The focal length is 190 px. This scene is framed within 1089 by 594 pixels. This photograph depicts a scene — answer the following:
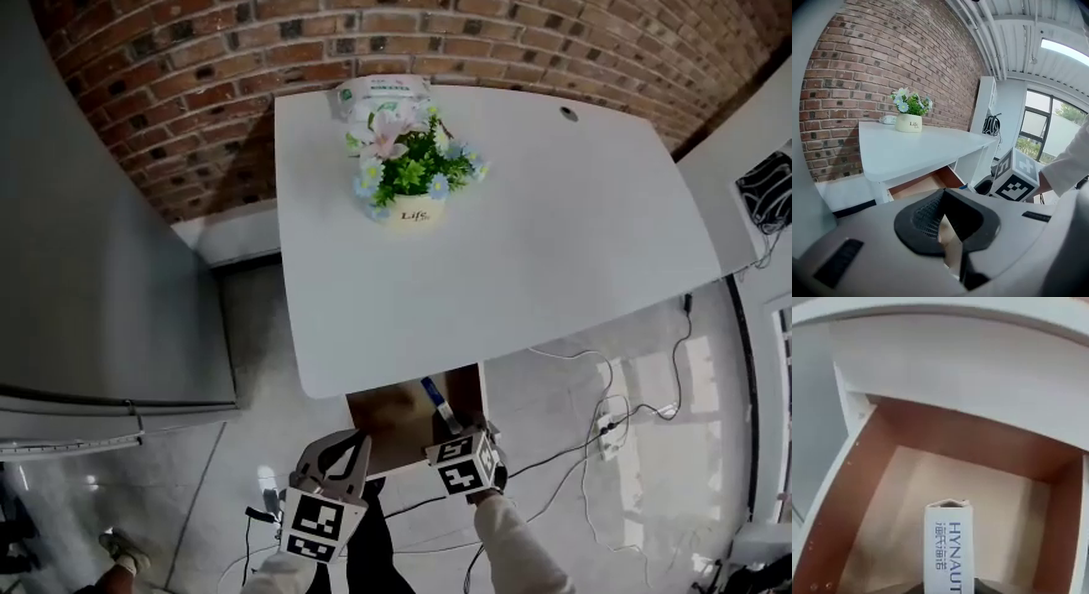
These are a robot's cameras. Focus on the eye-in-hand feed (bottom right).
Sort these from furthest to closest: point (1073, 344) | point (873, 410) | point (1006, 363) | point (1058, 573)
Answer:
point (873, 410) > point (1058, 573) > point (1006, 363) > point (1073, 344)

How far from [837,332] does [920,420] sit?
144mm

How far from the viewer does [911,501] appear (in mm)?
278

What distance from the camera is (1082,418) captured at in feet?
0.402

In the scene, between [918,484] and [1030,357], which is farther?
[918,484]

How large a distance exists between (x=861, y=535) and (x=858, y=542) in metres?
0.013

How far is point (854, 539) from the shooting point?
251 mm

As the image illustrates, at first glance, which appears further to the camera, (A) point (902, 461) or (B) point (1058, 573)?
(A) point (902, 461)

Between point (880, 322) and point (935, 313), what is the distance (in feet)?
0.156

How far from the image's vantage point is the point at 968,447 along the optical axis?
27.5 centimetres

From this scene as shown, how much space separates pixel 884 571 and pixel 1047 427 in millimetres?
272

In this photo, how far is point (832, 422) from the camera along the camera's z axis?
68.0cm

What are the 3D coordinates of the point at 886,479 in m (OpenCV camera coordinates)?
(-0.089, 0.054, 0.299)

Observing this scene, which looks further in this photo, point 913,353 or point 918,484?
point 918,484

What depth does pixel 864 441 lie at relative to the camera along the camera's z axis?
24.8 cm

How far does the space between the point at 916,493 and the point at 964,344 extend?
0.220m

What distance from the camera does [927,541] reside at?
0.088 m

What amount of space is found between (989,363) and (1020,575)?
0.862 feet

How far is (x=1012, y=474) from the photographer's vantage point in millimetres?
288

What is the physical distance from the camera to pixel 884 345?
15.6 cm

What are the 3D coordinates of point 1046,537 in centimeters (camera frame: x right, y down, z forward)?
(15.1, 12.7, 21.8)

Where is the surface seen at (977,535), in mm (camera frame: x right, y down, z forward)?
(52, 128, 243)

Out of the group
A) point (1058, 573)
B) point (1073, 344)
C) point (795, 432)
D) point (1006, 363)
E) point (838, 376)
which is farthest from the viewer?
point (795, 432)
